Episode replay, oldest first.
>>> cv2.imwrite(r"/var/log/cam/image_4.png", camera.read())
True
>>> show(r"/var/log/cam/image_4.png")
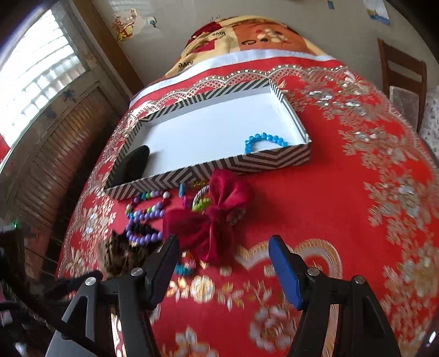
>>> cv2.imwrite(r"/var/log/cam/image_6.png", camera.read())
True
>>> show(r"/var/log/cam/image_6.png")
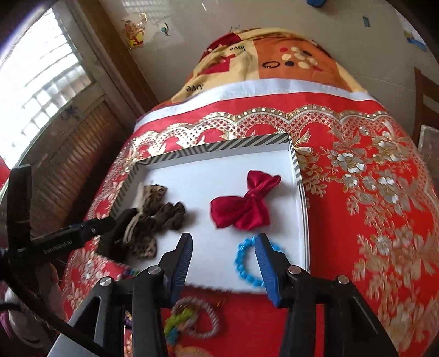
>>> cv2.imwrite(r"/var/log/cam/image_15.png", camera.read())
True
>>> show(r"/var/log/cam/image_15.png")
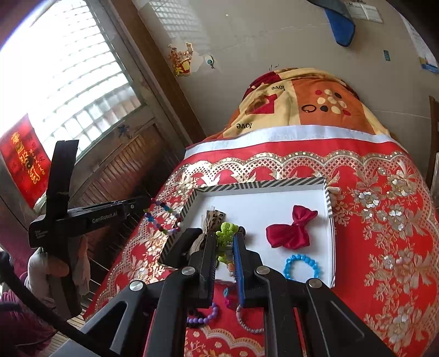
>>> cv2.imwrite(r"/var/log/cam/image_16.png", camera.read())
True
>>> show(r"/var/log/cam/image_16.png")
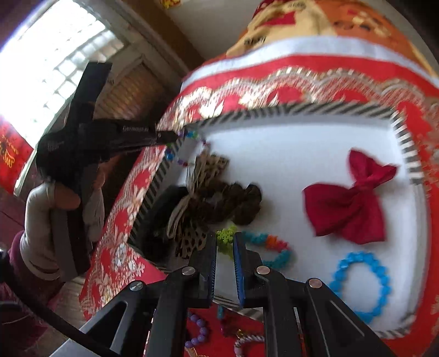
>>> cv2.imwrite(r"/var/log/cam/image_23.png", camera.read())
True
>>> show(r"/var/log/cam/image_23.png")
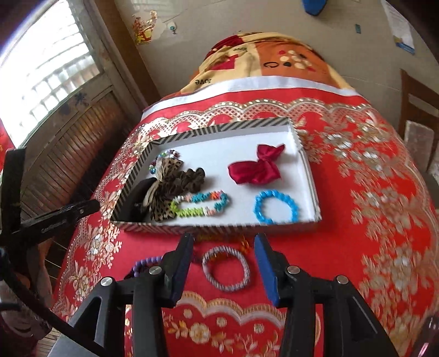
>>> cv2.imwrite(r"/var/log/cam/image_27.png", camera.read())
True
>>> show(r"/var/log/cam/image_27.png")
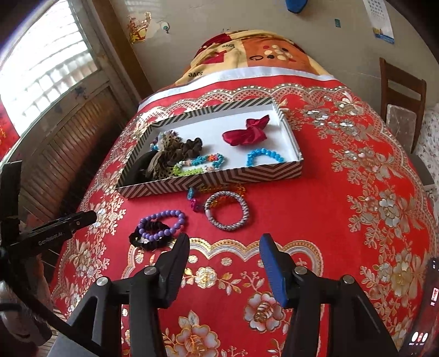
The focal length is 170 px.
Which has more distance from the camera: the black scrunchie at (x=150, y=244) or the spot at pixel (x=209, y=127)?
the spot at pixel (x=209, y=127)
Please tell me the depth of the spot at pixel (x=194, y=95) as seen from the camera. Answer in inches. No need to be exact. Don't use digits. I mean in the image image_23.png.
eighteen inches
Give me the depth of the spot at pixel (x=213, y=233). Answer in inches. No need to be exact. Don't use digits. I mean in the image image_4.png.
six inches
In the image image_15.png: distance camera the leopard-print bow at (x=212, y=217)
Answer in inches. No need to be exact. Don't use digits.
fourteen inches
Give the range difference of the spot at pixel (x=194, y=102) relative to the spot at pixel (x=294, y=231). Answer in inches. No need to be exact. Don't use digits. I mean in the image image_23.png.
ten inches
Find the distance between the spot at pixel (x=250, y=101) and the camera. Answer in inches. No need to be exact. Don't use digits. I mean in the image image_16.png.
ten inches
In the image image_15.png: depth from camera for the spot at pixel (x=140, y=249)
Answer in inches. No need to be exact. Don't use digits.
seventeen inches
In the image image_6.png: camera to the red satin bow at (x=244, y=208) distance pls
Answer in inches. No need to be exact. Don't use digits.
eight inches
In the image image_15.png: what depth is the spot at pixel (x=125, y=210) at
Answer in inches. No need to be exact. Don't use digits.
six inches
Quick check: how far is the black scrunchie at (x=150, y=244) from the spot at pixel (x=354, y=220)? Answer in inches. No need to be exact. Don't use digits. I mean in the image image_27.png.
eleven inches
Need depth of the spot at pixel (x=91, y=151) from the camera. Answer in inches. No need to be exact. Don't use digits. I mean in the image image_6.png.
twenty inches
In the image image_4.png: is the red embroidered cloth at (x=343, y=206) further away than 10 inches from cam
no
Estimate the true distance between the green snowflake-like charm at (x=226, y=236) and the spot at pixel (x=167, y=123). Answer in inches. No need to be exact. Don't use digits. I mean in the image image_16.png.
fifteen inches
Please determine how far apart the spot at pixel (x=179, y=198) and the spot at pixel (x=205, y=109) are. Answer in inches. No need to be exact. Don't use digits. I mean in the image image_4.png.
nine inches
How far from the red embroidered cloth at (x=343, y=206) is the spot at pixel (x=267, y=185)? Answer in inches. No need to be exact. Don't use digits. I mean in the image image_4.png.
four inches
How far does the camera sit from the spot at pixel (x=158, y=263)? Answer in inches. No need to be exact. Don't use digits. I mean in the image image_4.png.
three inches
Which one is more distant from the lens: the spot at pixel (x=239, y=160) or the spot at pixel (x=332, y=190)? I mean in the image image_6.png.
the spot at pixel (x=239, y=160)
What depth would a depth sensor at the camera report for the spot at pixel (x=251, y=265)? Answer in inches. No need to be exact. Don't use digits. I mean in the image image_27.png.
seven inches
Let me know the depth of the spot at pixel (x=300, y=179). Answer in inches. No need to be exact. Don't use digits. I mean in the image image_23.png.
ten inches
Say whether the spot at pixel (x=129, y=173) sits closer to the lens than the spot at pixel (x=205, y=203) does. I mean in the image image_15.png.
no
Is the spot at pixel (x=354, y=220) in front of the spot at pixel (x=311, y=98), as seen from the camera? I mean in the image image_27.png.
yes
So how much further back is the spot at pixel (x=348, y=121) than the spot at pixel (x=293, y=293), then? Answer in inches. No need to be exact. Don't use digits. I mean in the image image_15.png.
eleven inches
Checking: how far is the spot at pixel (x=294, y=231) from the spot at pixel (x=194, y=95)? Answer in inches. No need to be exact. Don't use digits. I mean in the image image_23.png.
eighteen inches
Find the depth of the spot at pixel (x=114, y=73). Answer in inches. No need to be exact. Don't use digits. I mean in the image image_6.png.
twenty inches
